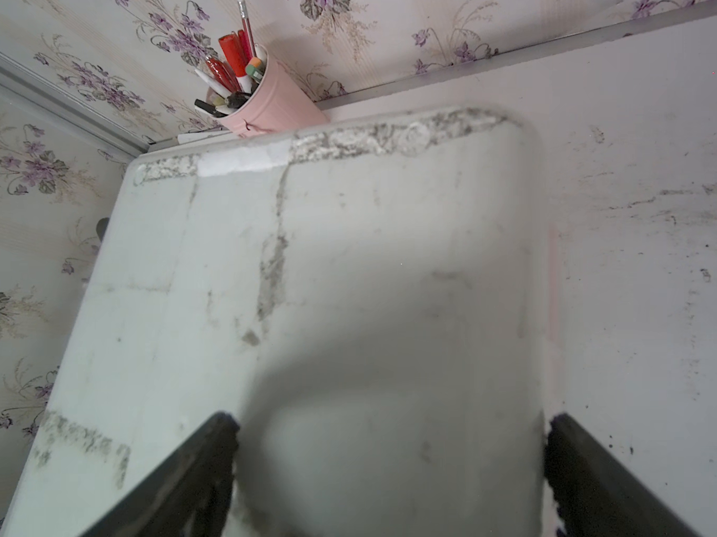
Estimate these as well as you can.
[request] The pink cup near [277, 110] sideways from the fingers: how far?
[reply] 12.0 cm left
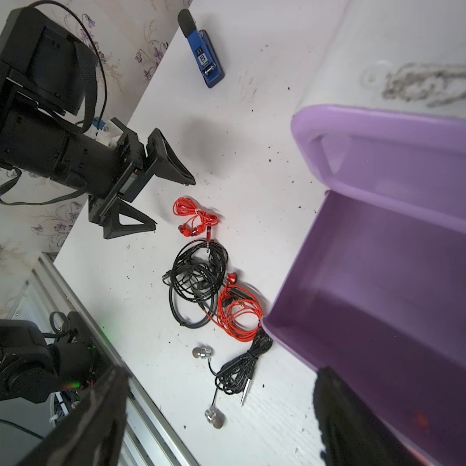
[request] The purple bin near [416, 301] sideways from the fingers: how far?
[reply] 13.6 cm right
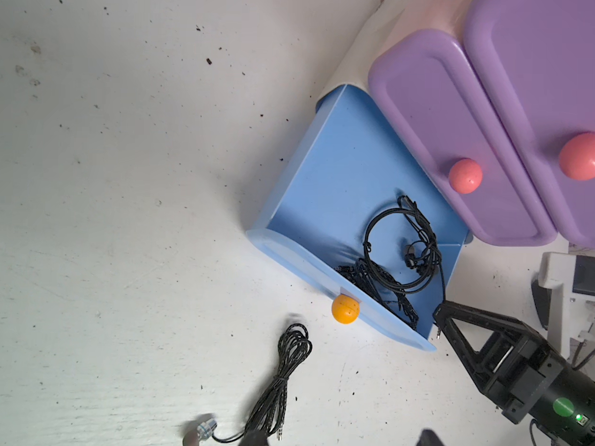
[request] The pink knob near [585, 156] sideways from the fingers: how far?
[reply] 12.6 cm right
